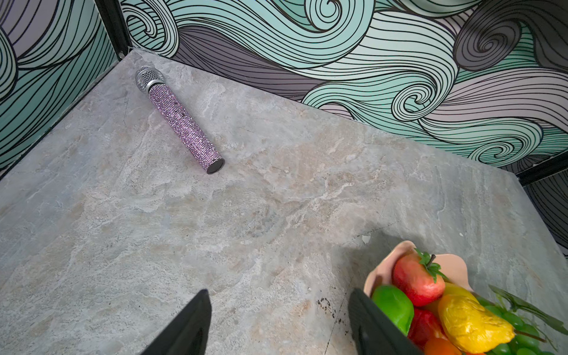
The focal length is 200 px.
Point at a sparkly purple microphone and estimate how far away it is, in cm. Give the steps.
Position in the image: (151, 83)
Edges: (139, 68), (220, 168)
Apparent size = √((220 − 139)² + (168 − 68)²) = 129 px
Physical size ≈ 23.3 cm
Distance from the camera = focal length × physical size / apparent size = 200 × 23.3 / 129 = 36.1 cm
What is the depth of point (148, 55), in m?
0.455
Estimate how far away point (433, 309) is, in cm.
26.0
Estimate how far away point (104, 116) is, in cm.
35.3
